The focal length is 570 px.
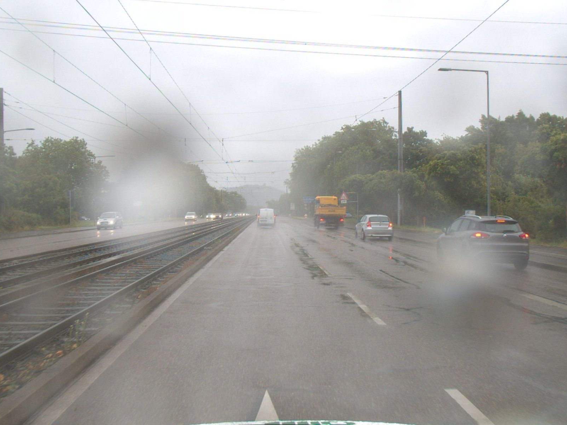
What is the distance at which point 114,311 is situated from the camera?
9.72m

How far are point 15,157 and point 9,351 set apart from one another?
48.2 meters

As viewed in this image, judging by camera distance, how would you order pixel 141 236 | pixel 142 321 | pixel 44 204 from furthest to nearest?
pixel 44 204
pixel 141 236
pixel 142 321

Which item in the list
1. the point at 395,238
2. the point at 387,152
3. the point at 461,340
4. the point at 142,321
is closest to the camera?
the point at 461,340

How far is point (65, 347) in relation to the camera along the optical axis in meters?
6.73

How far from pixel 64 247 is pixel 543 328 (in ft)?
77.7

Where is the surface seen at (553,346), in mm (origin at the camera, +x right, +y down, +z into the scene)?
(3183, 1508, 6766)

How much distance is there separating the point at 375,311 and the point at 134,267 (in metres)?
10.5

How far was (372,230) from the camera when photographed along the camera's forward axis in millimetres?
31491

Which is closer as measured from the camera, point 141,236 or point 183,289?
point 183,289

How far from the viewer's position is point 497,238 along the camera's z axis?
1506 centimetres

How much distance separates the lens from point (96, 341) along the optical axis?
6.39 metres

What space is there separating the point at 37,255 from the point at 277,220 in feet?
109

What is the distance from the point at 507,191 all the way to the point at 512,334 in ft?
107

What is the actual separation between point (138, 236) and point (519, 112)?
165 feet

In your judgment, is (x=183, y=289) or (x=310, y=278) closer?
(x=183, y=289)

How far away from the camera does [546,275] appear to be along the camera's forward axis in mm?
14708

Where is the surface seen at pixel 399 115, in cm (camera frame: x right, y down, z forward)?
(1019, -812, 5034)

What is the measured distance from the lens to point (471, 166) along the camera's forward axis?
3349 centimetres

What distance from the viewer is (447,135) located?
45848 millimetres

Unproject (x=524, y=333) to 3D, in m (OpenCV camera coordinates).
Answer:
(3.15, 1.50, 7.50)

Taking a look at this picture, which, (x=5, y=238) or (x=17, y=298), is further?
(x=5, y=238)

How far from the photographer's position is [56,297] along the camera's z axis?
10.9 m
